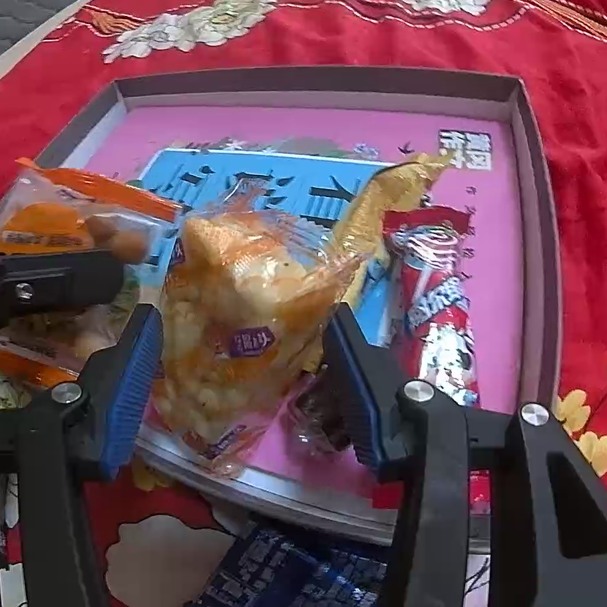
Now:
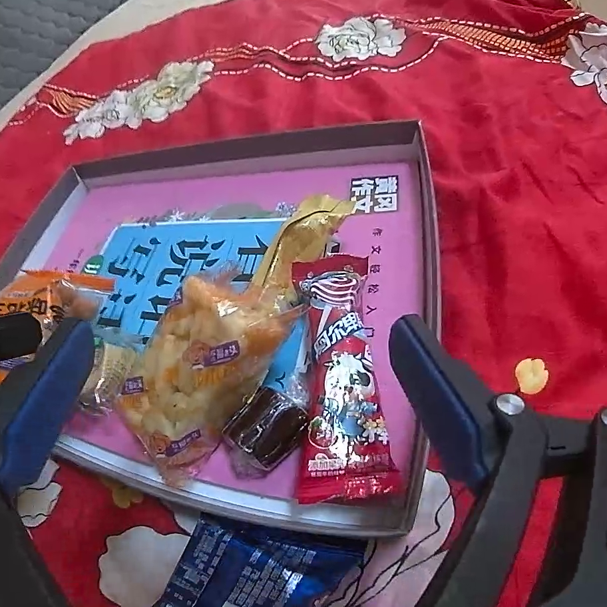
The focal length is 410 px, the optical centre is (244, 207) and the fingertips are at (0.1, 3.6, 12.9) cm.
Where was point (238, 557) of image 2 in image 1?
[298, 570]
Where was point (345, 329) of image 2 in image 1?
[447, 296]
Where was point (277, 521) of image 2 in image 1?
[341, 525]
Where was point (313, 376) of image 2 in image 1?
[404, 351]
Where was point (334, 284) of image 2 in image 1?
[433, 241]
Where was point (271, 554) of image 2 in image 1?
[340, 569]
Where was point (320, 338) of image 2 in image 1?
[417, 305]
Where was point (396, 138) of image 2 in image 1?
[491, 93]
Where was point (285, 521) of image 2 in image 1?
[350, 526]
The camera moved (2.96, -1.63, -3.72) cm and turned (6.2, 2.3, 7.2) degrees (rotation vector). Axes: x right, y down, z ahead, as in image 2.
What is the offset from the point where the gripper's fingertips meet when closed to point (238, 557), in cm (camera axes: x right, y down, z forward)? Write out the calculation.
Same point in image 1: (298, 570)
Lens distortion: too large to triangulate
Depth by eye ≈ 11.3 cm
Right of the camera ≈ -0.2 cm
Down from the camera ≈ 13.3 cm
From the fingertips = (right, down, depth) - fingertips = (-0.2, 13.3, 11.3) - (0.1, 3.6, 12.9) = (-0.3, 9.7, -1.6) cm
Between the fingers? no
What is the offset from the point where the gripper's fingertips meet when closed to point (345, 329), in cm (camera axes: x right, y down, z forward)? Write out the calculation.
Same point in image 1: (447, 296)
Lens distortion: too large to triangulate
Depth by eye ≈ 16.6 cm
Right of the camera ≈ 4.3 cm
Down from the camera ≈ 5.2 cm
From the fingertips = (right, down, depth) - fingertips = (4.3, 5.2, 16.6) - (0.1, 3.6, 12.9) = (4.2, 1.6, 3.7) cm
Between the fingers? no
